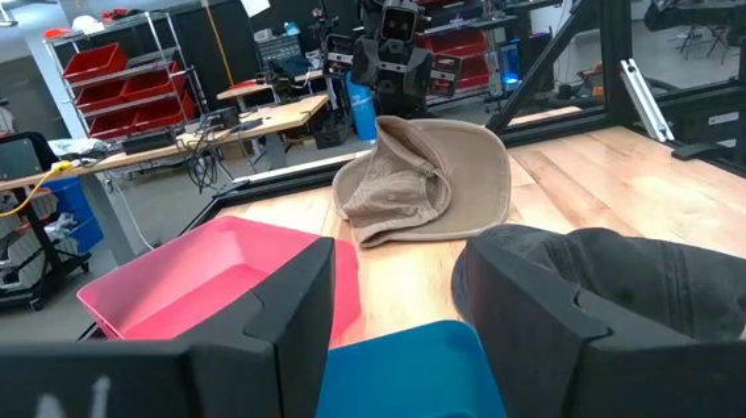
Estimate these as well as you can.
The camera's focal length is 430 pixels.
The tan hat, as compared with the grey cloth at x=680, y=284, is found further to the left in the image.
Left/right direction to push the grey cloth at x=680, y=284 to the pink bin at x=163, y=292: left.
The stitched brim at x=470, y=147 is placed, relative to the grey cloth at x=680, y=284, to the left in this shot.
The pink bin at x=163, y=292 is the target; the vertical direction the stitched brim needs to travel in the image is down.
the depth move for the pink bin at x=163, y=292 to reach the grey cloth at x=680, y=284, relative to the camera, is closer
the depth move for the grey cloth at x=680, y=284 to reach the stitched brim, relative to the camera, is farther
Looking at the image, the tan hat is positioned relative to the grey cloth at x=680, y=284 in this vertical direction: up.
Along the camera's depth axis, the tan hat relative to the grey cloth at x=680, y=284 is farther.
